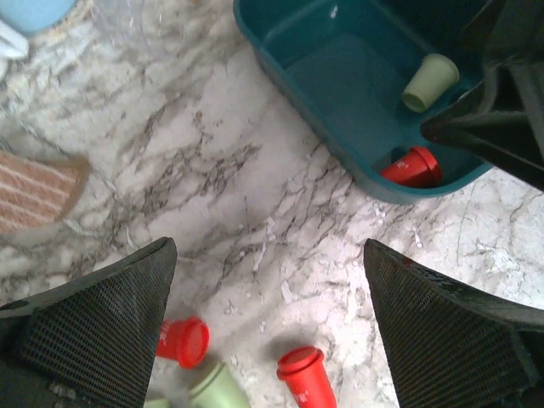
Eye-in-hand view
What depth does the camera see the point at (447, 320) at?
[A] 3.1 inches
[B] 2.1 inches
A

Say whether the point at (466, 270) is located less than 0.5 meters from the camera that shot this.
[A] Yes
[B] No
A

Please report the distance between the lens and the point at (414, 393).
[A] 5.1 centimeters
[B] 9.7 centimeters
B

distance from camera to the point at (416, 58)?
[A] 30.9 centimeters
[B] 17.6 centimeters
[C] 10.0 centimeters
A

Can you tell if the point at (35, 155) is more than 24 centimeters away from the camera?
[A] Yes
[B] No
A

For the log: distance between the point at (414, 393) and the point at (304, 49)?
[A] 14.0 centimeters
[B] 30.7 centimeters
B

